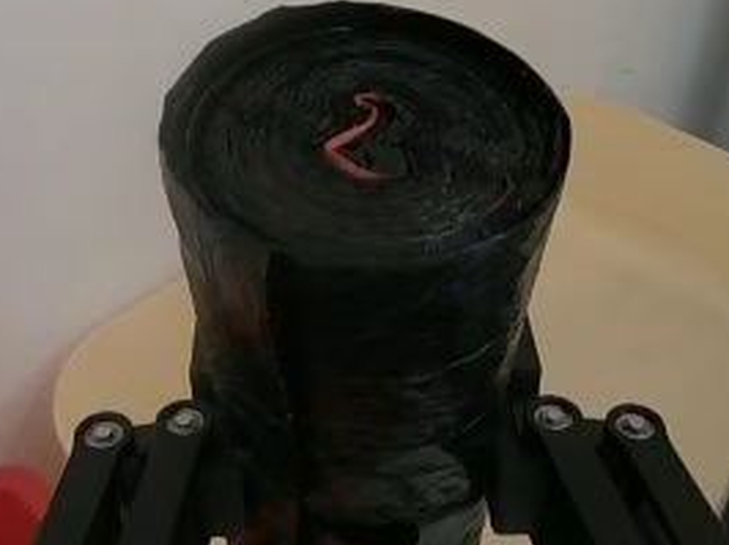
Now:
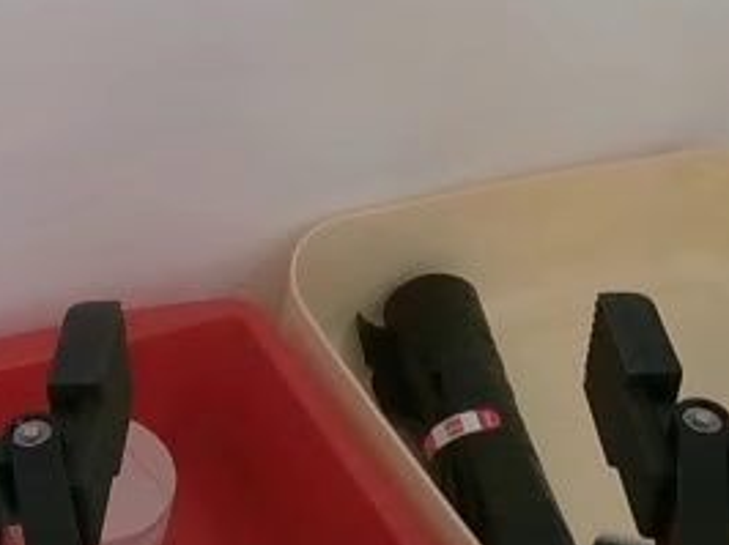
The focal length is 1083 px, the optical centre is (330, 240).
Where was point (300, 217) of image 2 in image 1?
[57, 347]
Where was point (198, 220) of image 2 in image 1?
out of view
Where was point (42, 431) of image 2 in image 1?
on the gripper
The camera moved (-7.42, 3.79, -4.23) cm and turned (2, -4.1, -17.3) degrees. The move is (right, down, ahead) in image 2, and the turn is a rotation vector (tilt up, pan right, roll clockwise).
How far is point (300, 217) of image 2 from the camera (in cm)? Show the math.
Match in image 1: (57, 347)
Lens distortion: small
With the camera's turn undone = (57, 347) rotated by (-2, 4.1, 17.3) degrees = (112, 309)
Shift in x = 112 - 300 = -188 px
Pixels from centre = 112 - 330 = -218 px
Depth = (focal length × move right - pixels from centre × move ahead) / shift = (1083 × (-7.42) - (-218) × (-4.23)) / (-188) = (-8035.86 - 922.14) / (-188) = -8958 / (-188) = 47.6 cm
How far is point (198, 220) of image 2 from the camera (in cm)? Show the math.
Match in image 1: out of view, so can't triangulate
Depth by eye ≈ 43.5 cm
